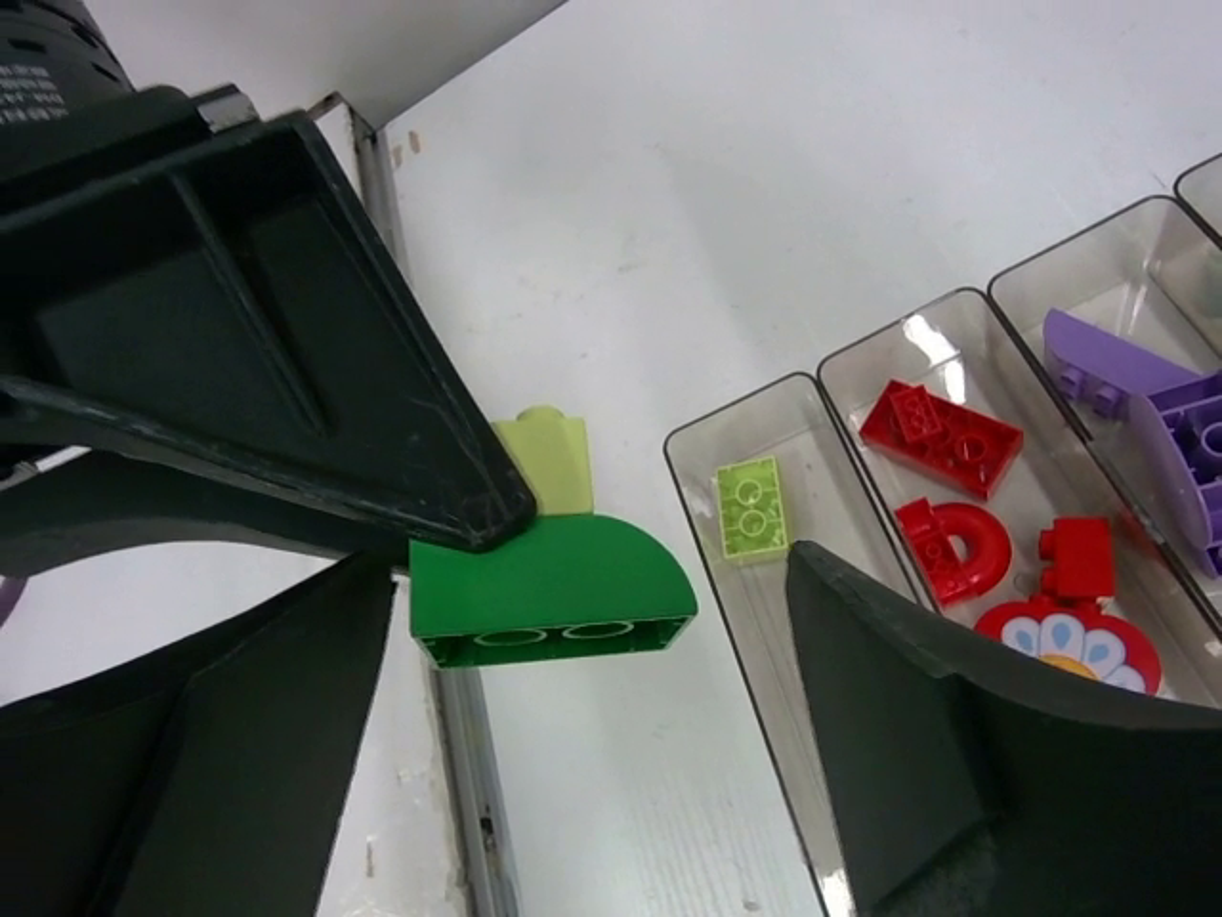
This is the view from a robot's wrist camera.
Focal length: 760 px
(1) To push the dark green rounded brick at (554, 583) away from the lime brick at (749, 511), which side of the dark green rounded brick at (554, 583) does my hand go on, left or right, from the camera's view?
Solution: right
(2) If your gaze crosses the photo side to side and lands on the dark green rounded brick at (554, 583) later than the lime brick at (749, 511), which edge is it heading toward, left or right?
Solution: left
